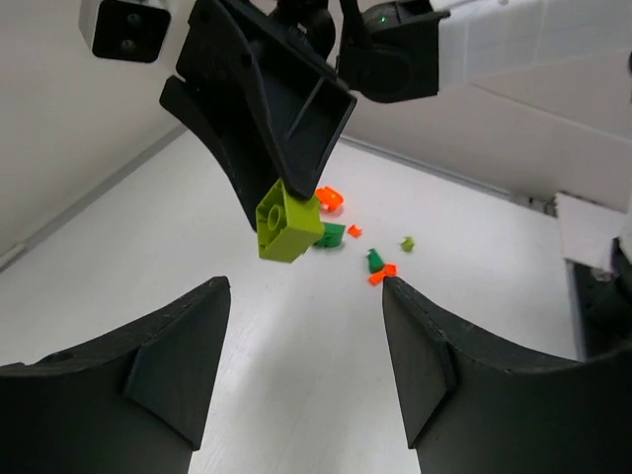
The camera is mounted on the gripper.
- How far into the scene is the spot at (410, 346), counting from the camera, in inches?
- 4.2 in
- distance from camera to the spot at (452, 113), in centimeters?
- 73.1 cm
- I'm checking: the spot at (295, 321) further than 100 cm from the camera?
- nope
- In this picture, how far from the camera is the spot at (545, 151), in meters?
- 0.721 m
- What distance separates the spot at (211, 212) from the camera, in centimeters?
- 57.6 cm
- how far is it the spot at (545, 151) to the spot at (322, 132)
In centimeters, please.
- 66.8 cm
